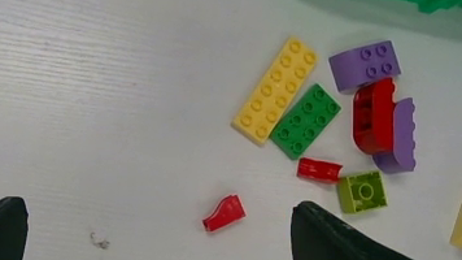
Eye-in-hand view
1. Does the TCP fall short of the lime brick located at (361, 191) after 30 cm along its heading? Answer yes or no.
no
2. What is the distance that the fingertips are from the green brick located at (305, 121)? In centimeters, please.
approximately 30.7 cm
3. how far is the purple brick located at (365, 64) off the gripper centerline, left or right? In centimeters, please.
right 16.9 cm
4. Determine if the lime brick located at (361, 191) is positioned left of the end effector. Answer yes or no.
no
